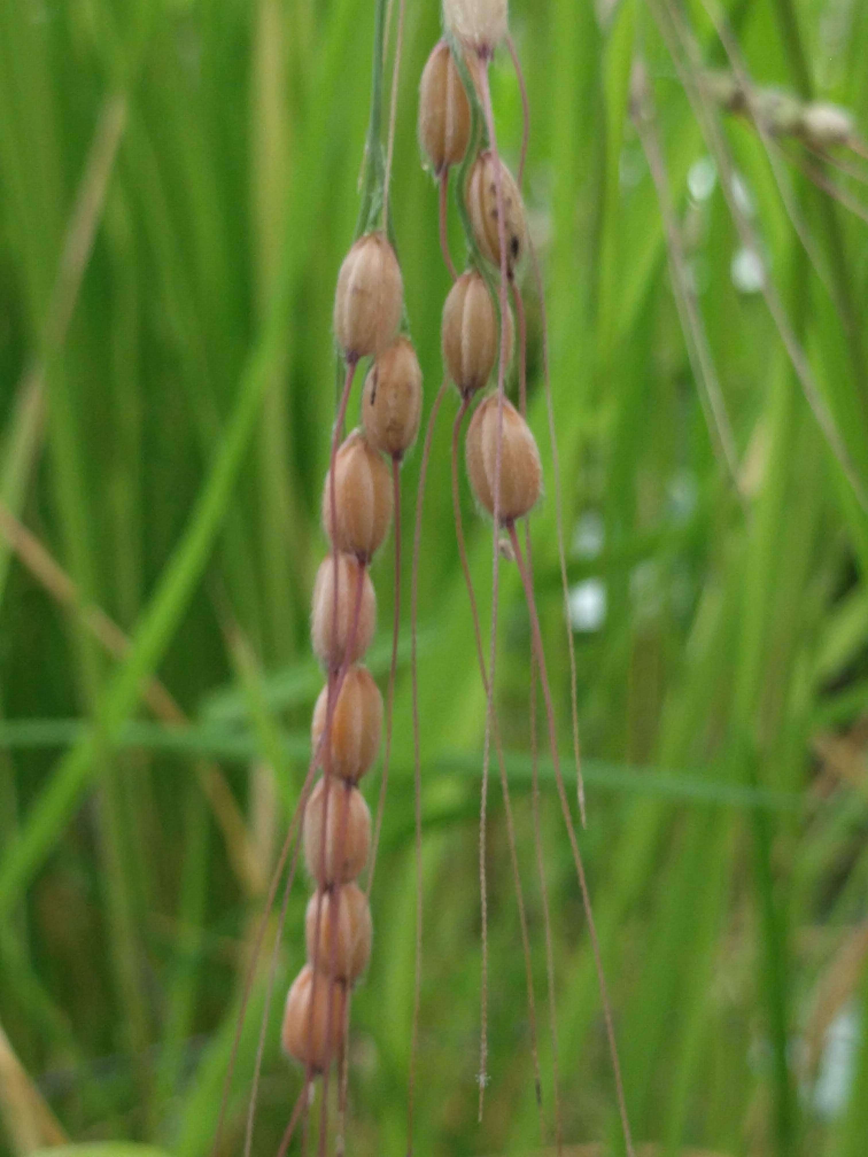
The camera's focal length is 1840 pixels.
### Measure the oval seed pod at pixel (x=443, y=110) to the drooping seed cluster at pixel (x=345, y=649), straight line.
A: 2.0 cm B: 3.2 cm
B

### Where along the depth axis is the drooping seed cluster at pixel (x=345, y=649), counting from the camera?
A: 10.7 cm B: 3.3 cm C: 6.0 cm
A

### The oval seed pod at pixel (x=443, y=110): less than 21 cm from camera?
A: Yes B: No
A

